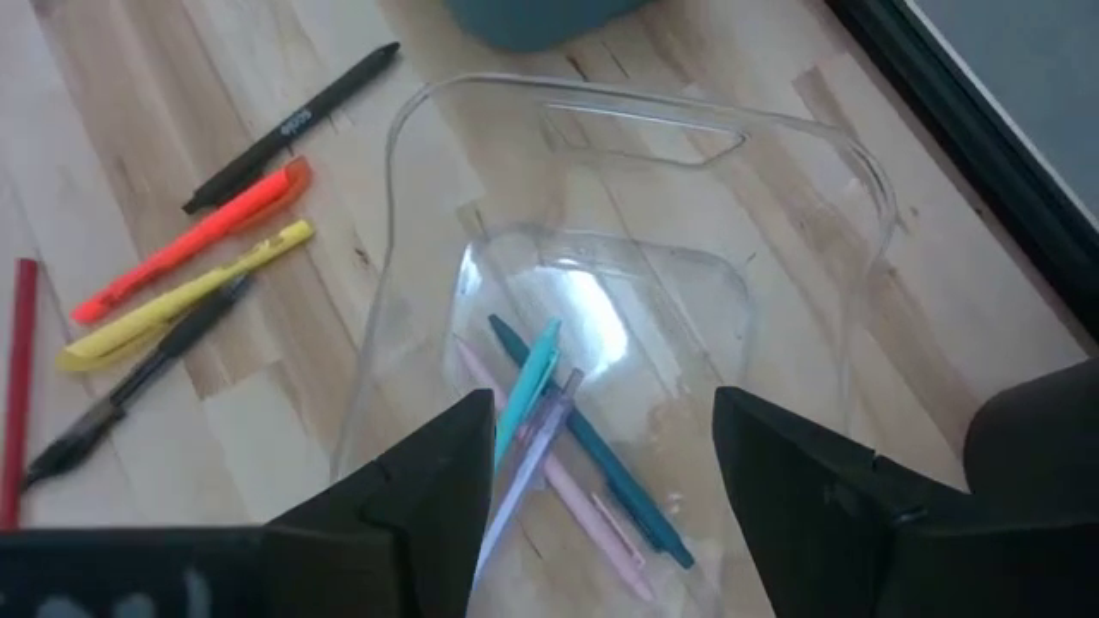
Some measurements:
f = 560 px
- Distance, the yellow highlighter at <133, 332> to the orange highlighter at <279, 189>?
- 9.8 cm.
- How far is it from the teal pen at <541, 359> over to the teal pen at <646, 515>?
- 8.6 cm.
